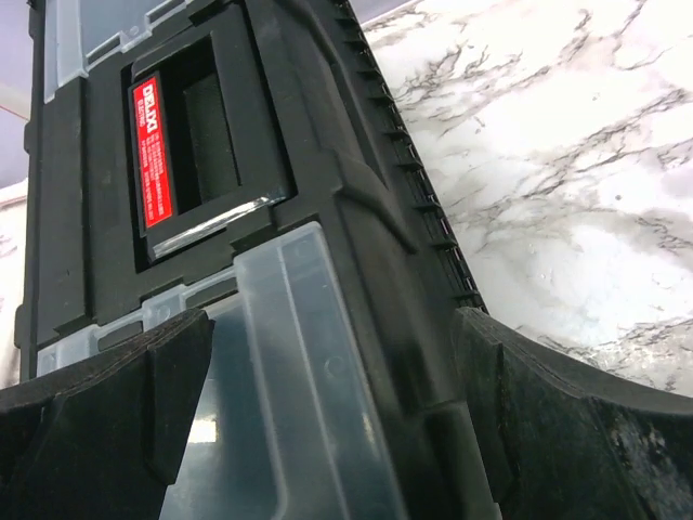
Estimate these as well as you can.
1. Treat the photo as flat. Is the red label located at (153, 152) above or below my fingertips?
Above
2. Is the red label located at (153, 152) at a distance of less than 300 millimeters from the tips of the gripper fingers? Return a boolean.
True
